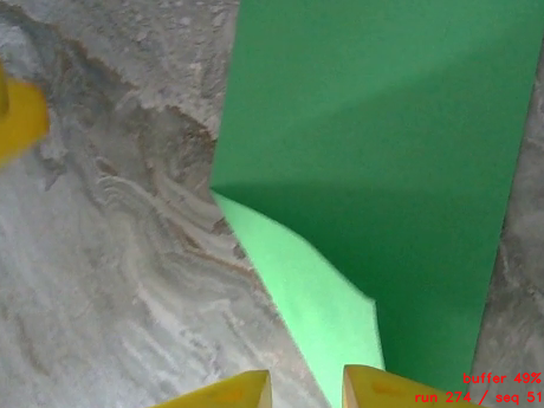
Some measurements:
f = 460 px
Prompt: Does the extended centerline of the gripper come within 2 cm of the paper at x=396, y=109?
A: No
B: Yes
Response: A: No

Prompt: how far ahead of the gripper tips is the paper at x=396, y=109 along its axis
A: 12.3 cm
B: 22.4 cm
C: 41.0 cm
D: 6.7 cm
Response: D: 6.7 cm

